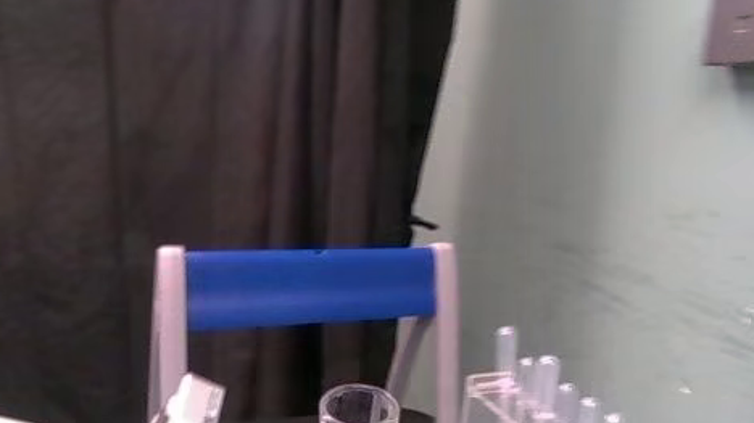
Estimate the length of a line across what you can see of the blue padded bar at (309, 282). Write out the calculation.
Actual size ≈ 7.0 cm
Edge pixels: (309, 249), (311, 321)
Size in pixels = √((311 - 309)² + (321 - 249)²) = 72 px
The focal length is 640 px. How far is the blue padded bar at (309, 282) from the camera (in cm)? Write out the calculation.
Distance from the camera = focal length × actual size / size in pixels = 640 × 7.0 / 72 = 62.2 cm
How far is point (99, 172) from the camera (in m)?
1.20
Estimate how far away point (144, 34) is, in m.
1.15
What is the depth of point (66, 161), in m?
1.20
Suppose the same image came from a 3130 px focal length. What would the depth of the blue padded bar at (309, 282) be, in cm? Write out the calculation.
Distance from the camera = focal length × actual size / size in pixels = 3130 × 7.0 / 72 = 304.3 cm
